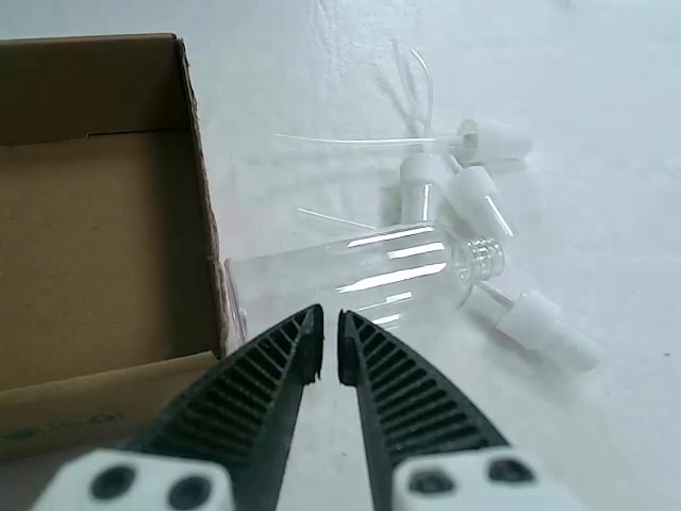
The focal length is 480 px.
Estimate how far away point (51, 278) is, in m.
0.197
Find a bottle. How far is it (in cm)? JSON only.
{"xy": [400, 276], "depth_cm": 22.2}
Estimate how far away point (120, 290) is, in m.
0.200
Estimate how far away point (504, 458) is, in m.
0.077
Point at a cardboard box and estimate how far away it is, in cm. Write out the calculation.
Position in the image: (114, 319)
Endpoints: (113, 37), (113, 434)
Size in the image = 434 - 37 = 397 px
True size ≈ 15.2 cm
Depth = focal length × true size / size in the image = 480 × 15.2 / 397 = 18.4 cm
